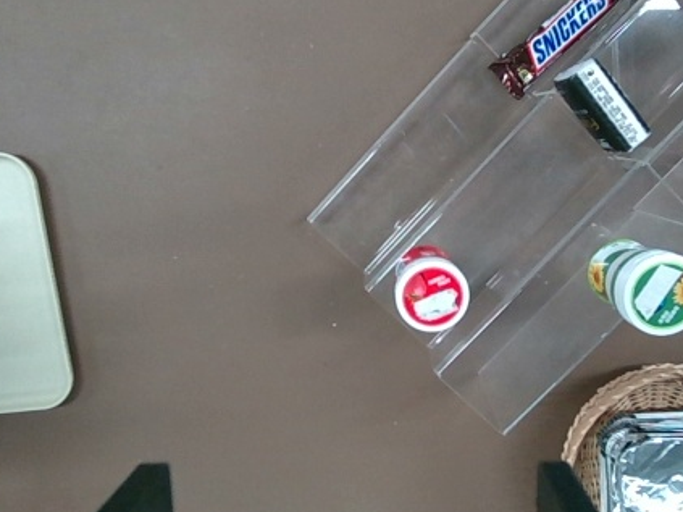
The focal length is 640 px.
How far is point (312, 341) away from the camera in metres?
0.650

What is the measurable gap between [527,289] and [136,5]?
0.447 m

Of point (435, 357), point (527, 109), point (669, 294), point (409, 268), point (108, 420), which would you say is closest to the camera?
point (669, 294)

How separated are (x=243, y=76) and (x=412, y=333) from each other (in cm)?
29.7

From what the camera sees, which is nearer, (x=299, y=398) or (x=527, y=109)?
(x=527, y=109)

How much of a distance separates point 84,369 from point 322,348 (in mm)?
241

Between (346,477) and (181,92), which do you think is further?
(346,477)

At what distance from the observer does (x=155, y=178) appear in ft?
2.081

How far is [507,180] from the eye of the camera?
0.606 m

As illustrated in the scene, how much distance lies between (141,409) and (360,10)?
45.2 cm

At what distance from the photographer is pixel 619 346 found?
0.633 meters

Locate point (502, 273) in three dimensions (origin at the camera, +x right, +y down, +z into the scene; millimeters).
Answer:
(159, 18, 620)

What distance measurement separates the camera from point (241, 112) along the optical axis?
24.13 inches

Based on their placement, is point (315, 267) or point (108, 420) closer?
point (315, 267)

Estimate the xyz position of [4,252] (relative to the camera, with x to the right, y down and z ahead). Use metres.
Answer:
(-0.327, -0.003, 0.660)

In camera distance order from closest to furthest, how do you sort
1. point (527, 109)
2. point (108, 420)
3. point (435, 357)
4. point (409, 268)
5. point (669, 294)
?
point (669, 294) → point (409, 268) → point (527, 109) → point (435, 357) → point (108, 420)

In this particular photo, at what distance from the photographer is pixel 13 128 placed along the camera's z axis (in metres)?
0.636

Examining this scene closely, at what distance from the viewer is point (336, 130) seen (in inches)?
23.97

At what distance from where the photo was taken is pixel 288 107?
1.997 feet

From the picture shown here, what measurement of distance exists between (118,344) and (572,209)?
1.544 ft

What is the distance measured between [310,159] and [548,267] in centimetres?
24.9

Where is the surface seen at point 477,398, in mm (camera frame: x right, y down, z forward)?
(133, 140, 621)

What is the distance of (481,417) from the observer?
65.4 cm
